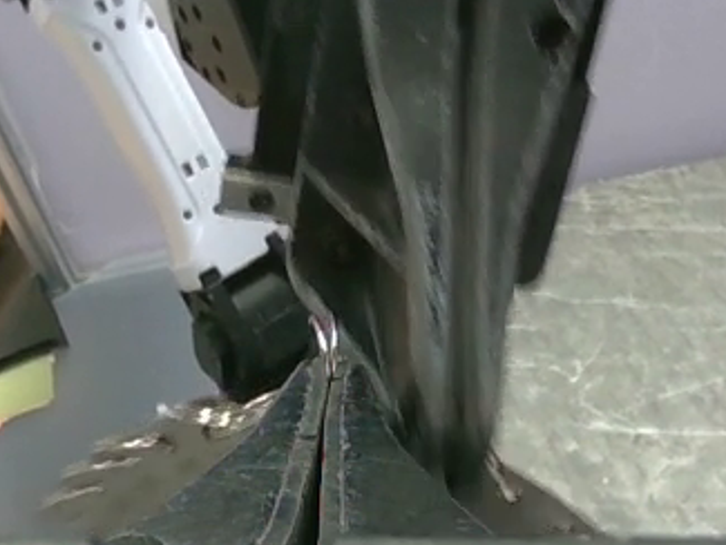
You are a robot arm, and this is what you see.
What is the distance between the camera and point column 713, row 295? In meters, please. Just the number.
0.656

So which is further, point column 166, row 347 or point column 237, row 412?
point column 166, row 347

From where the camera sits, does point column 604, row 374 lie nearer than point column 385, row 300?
no

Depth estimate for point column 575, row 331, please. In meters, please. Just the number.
0.656

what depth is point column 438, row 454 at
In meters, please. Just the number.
0.133

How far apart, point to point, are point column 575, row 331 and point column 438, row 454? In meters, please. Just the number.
0.544

